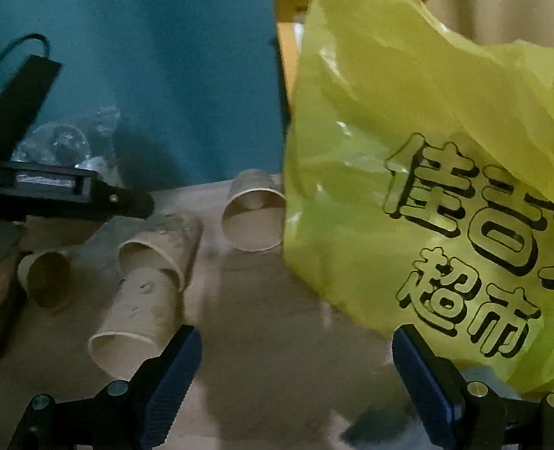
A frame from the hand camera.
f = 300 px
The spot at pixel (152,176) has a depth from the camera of 0.462 meters.
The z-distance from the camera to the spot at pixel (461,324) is 0.158 meters.
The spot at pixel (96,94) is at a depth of 0.369 meters.
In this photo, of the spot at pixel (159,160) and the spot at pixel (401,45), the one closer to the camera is the spot at pixel (401,45).
